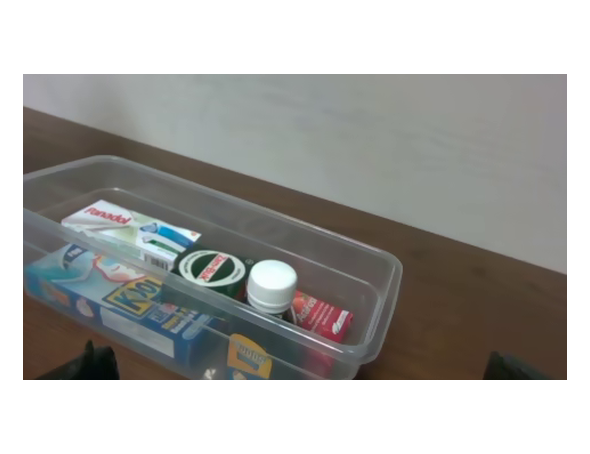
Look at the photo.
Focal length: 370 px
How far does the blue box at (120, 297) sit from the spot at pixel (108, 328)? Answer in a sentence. That's roughly 1.7 in.
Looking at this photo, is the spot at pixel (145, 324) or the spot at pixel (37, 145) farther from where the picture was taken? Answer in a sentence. That's the spot at pixel (37, 145).
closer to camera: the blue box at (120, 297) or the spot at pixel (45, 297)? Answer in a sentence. Pretty sure it's the blue box at (120, 297).
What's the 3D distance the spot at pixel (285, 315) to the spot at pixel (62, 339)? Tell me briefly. Around 7.8 in.
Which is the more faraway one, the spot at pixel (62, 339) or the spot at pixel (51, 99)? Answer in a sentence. My answer is the spot at pixel (51, 99).
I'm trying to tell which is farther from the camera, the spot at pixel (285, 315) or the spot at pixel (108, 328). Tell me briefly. the spot at pixel (108, 328)
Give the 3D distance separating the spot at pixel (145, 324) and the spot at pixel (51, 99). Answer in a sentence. It comes to 26.4 in.
